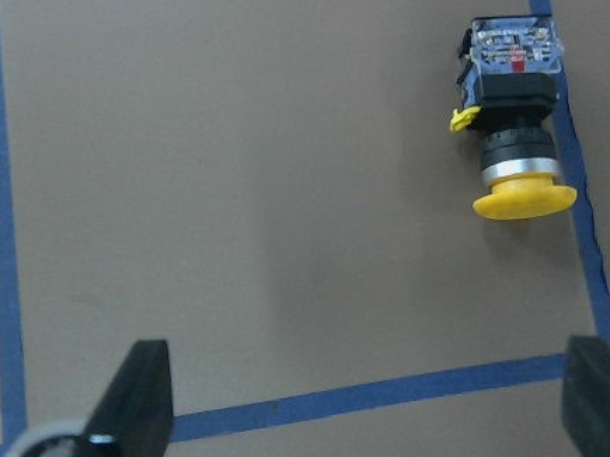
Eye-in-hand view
(1) Under 8.7 cm from the camera, the spot at pixel column 126, row 380? True or false?
Solution: false
(2) Tell me the distance from the viewpoint to the spot at pixel column 452, row 84. Use cm. Just the number.
Solution: 28.0
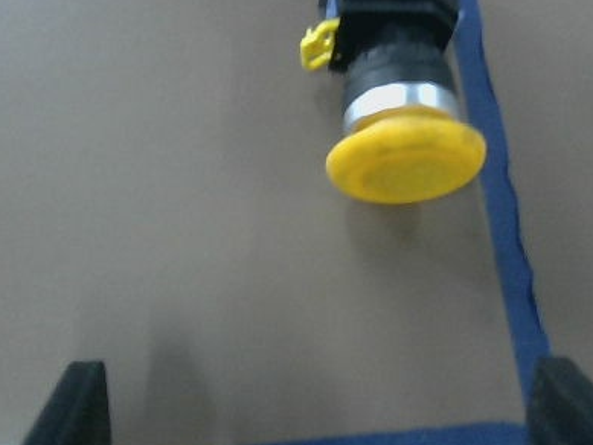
(3) Under 30 cm from the camera, the spot at pixel column 467, row 151? True or false?
Solution: true
(4) Tell me the distance from the viewpoint to the spot at pixel column 323, row 160. Use cm. Just the number.
Solution: 19.8
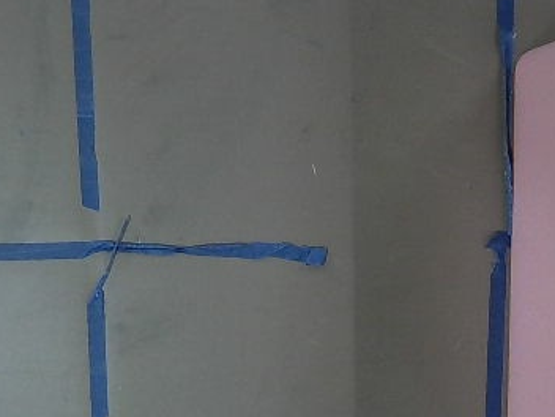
(5) Under 60 cm from the camera, the spot at pixel column 90, row 114? True or false?
Solution: true
(6) Tell me the distance from the viewpoint to the spot at pixel column 511, row 49. Use cm. Just the number.
Solution: 41.8
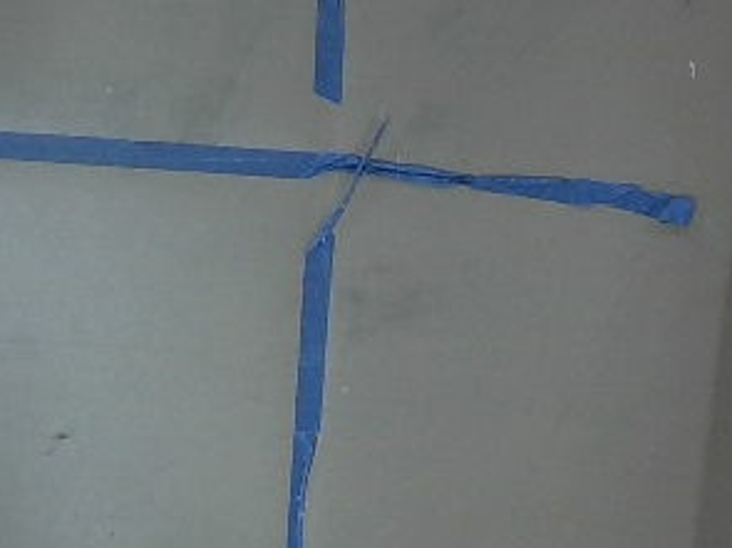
(7) Under 60 cm from the camera, the spot at pixel column 457, row 345? True or false?
Solution: true
(8) Tell me the distance from the viewpoint to the spot at pixel column 445, row 202. Use cm. Just the number.
Solution: 41.4
